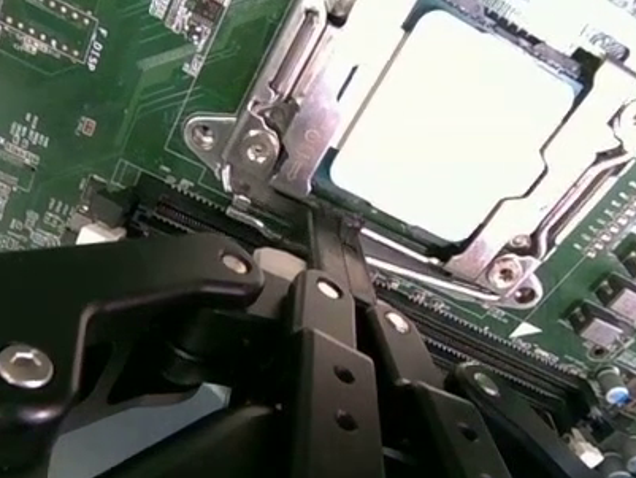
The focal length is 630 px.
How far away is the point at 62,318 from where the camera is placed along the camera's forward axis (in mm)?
78

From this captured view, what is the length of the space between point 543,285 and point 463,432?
8.9 centimetres

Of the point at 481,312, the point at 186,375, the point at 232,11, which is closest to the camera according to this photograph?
the point at 186,375

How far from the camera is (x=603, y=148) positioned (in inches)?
5.83

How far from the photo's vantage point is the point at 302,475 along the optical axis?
6.8cm

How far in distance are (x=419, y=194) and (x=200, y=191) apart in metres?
0.053

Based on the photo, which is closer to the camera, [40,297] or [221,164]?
[40,297]

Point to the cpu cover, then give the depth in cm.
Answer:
(298, 67), 13.6 cm

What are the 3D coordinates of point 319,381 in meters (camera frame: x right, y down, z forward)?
(0.000, 0.020, 0.086)

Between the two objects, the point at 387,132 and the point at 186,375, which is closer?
the point at 186,375

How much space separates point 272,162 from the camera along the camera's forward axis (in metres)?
0.146

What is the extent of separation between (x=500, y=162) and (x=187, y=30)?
75 mm

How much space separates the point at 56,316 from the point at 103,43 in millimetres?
81

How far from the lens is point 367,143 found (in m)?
0.142

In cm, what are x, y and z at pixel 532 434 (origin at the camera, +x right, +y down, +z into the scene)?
(3.6, 3.3, 10.6)

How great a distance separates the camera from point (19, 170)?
0.500 ft

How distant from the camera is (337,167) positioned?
14.4cm

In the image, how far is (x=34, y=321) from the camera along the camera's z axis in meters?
0.075
